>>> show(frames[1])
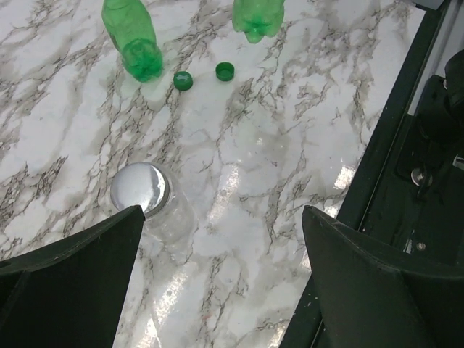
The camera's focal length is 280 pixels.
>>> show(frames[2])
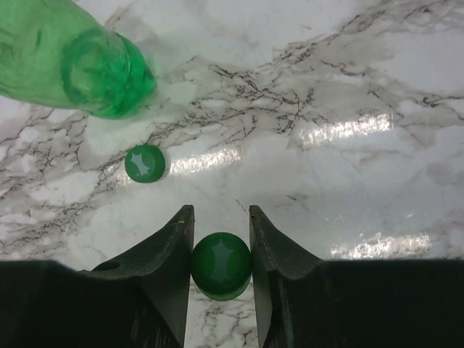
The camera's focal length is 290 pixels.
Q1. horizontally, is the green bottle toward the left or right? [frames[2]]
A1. Left

